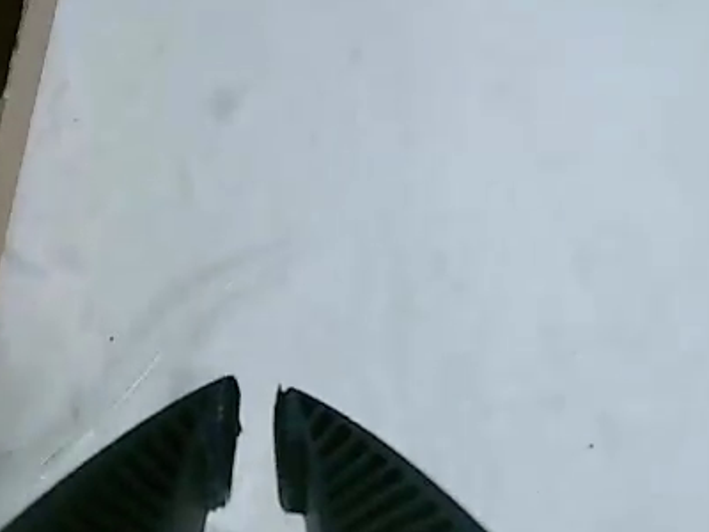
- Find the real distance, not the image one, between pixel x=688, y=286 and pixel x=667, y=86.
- 0.094 m
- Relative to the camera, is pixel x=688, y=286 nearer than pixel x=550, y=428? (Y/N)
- N
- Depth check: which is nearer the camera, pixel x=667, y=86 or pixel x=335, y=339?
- pixel x=335, y=339
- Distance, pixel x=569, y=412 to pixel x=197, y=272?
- 0.129 m
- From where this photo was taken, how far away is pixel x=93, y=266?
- 0.242 m
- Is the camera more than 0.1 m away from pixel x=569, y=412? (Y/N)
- Y
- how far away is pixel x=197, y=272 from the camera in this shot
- 0.251 m
